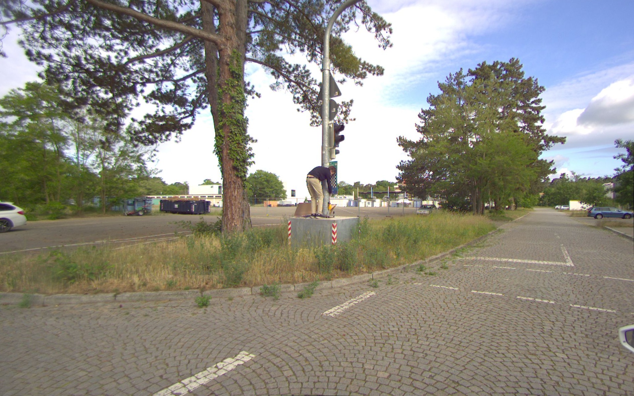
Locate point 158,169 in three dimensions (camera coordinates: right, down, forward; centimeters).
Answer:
(-1381, -259, 2798)

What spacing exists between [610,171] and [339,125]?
2750 cm

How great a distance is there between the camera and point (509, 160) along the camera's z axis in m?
28.9

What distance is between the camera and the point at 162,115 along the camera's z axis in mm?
13111

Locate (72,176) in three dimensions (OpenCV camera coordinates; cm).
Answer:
(-1999, -188, 2635)

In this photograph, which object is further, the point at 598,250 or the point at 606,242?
the point at 606,242

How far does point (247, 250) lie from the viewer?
24.7 ft

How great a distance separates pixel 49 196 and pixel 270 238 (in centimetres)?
2629

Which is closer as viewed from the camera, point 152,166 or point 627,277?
point 627,277

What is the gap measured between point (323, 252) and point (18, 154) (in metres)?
24.8

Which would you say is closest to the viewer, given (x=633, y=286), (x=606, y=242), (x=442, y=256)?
(x=633, y=286)

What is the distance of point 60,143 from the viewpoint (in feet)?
74.6

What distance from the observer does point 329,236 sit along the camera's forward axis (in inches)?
311

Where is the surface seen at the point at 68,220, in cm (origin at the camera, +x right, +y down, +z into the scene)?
(-1545, 121, 2003)

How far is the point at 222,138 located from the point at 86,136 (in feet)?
83.9

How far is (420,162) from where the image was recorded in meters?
42.9

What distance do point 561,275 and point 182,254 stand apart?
8.11 metres

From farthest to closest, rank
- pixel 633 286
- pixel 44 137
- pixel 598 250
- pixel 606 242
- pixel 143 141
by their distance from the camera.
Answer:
pixel 44 137 → pixel 143 141 → pixel 606 242 → pixel 598 250 → pixel 633 286

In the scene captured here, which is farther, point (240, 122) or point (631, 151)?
point (631, 151)

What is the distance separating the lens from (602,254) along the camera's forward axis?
9514 mm

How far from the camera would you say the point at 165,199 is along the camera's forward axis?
129ft

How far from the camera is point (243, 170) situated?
10.1 metres

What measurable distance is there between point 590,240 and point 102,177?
3192 cm
